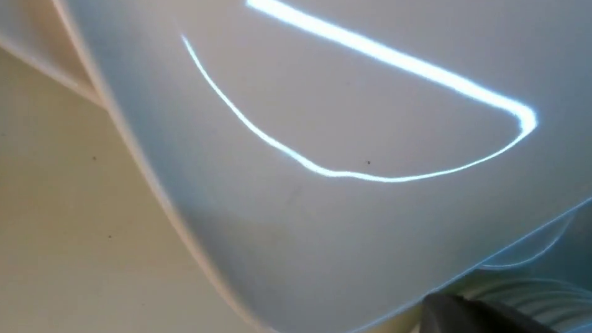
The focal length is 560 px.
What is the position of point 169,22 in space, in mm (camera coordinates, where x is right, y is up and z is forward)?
(-37, 42, 163)

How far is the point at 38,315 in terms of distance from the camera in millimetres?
178

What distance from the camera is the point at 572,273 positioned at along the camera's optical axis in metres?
0.24

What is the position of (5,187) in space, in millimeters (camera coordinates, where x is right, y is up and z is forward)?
(-87, -6, 163)

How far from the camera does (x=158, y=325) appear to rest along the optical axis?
194 millimetres

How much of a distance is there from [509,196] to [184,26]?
0.13 metres

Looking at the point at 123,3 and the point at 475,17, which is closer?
the point at 123,3

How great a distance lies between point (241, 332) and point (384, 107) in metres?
0.10

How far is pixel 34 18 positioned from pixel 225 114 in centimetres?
6.0

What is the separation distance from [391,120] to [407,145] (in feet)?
0.04

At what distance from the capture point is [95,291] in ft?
0.60

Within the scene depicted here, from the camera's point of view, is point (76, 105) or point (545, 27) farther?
point (545, 27)

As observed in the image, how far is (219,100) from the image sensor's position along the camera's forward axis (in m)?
0.17

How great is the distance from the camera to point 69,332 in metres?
0.18

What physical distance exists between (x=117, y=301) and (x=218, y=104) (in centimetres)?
7.6

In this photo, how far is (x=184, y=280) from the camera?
0.629 feet

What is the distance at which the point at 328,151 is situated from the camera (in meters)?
0.19

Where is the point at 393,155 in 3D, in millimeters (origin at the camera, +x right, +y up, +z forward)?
(34, 4, 197)

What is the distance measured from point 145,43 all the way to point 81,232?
0.208ft

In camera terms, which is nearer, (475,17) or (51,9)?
(51,9)

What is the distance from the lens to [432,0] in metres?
0.19
